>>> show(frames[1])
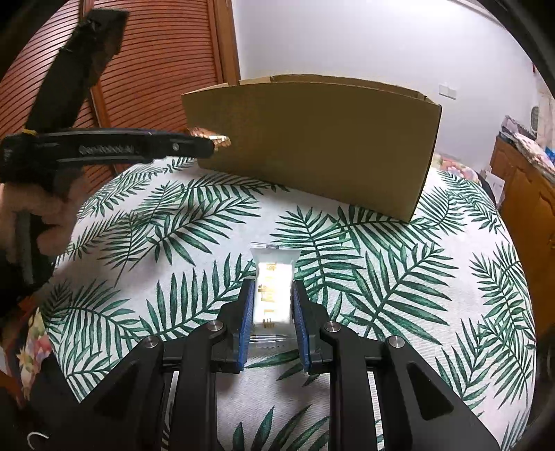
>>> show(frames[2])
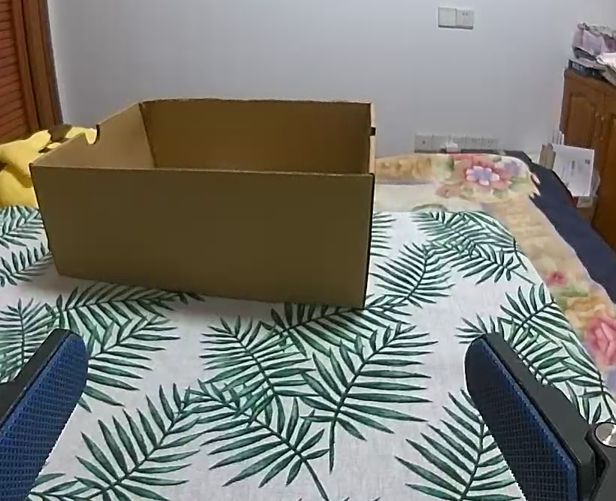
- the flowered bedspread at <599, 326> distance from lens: 724mm
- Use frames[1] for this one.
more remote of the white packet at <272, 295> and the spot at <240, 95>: the spot at <240, 95>
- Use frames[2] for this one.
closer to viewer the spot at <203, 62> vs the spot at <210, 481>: the spot at <210, 481>
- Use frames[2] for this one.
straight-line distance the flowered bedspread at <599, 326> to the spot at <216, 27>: 1924mm
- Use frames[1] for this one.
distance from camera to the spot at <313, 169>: 216mm
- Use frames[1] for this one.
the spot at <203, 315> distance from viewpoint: 139mm
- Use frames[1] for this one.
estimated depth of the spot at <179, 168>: 334mm
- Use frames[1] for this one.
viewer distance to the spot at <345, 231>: 190mm
